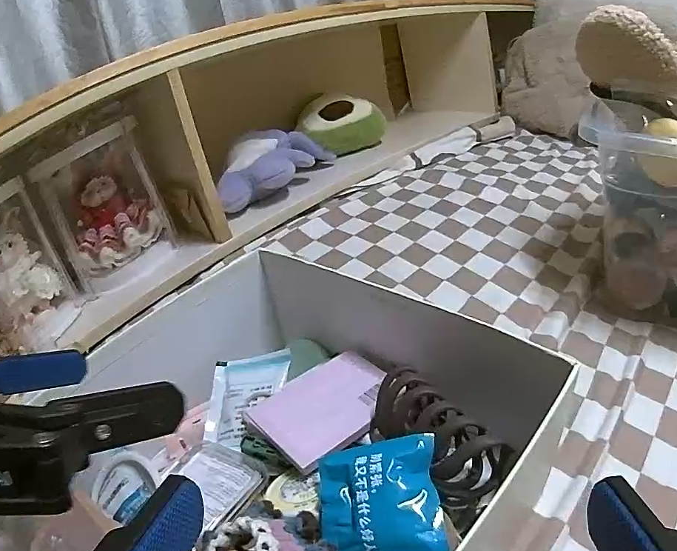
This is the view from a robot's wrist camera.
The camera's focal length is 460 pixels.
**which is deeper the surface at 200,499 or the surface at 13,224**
The surface at 13,224.

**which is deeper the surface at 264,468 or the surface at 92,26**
The surface at 92,26.

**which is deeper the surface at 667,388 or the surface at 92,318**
The surface at 92,318.

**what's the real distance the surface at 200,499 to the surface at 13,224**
58.1 centimeters.

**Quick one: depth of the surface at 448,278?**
49.7 centimeters.

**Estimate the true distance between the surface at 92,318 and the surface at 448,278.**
45.1 centimeters.

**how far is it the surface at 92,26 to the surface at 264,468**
80.4 centimeters.

